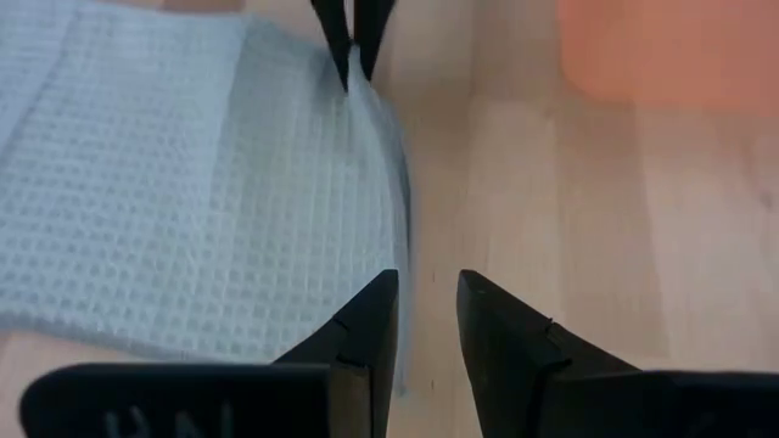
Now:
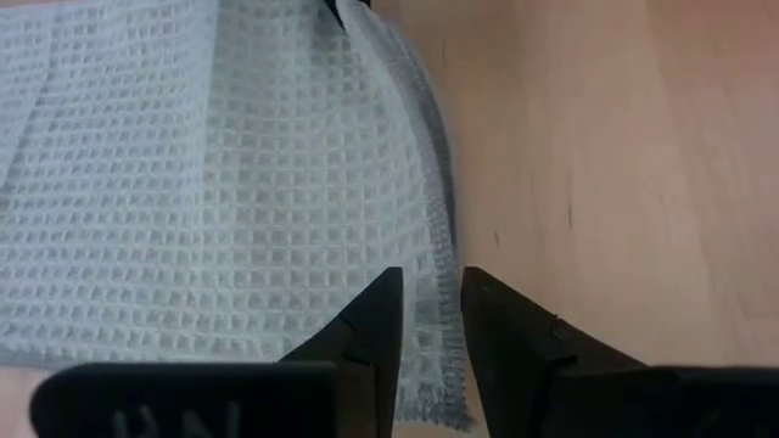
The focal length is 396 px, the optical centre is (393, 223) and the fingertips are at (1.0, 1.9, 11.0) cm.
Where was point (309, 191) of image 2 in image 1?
[298, 213]
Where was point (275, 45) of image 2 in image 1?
[284, 90]
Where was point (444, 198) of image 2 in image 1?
[406, 235]
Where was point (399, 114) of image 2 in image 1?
[377, 172]
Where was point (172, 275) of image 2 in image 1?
[170, 265]
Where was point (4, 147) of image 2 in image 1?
[2, 121]
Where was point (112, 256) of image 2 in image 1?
[113, 240]
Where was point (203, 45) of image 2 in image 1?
[222, 76]
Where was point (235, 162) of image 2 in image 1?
[240, 179]
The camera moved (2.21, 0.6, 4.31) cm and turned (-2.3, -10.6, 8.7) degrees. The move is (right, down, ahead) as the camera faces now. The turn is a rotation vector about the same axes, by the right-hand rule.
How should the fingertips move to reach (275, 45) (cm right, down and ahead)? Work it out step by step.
Same point in image 1: (284, 90)
Lens distortion: small
Without the rotation = (284, 90) rotated by (2.3, 10.6, -8.7) degrees = (339, 90)
Parallax in x = 339 − 275 = 64 px
Pixels from centre = 339 − 393 = -54 px
Depth = (focal length × move right − pixels from centre × move ahead) ÷ parallax = (396 × 2.21 − (-54) × 4.31) ÷ 64 = (875.16 − (-232.74)) ÷ 64 = 1107.9 ÷ 64 = 17.3 cm
Right of the camera = (x − centre x) × depth ÷ focal length = (275 − 393) × 17.3 ÷ 396 = -5.2 cm
Down from the camera = (y − centre y) × depth ÷ focal length = (45 − 223) × 17.3 ÷ 396 = -7.8 cm
Offset = (right, down, depth) − fingertips = (-5.2, -7.8, 17.3) − (1.0, 1.9, 11.0) = (-6.2, -9.7, 6.3) cm
Between the fingers? no
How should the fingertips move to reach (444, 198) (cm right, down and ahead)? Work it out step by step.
Same point in image 1: (406, 235)
Lens distortion: small
Without the rotation = (406, 235) rotated by (2.3, 10.6, -8.7) degrees = (481, 211)
Parallax in x = 481 − 444 = 37 px
Pixels from centre = 481 − 393 = 88 px
Depth = (focal length × move right − pixels from centre × move ahead) ÷ parallax = (396 × 2.21 − 88 × 4.31) ÷ 37 = (875.16 − 379.28) ÷ 37 = 495.88 ÷ 37 = 13.4 cm
Right of the camera = (x − centre x) × depth ÷ focal length = (444 − 393) × 13.4 ÷ 396 = 1.7 cm
Down from the camera = (y − centre y) × depth ÷ focal length = (198 − 223) × 13.4 ÷ 396 = -0.8 cm
Offset = (right, down, depth) − fingertips = (1.7, -0.8, 13.4) − (1.0, 1.9, 11.0) = (0.7, -2.7, 2.4) cm
Between the fingers? no
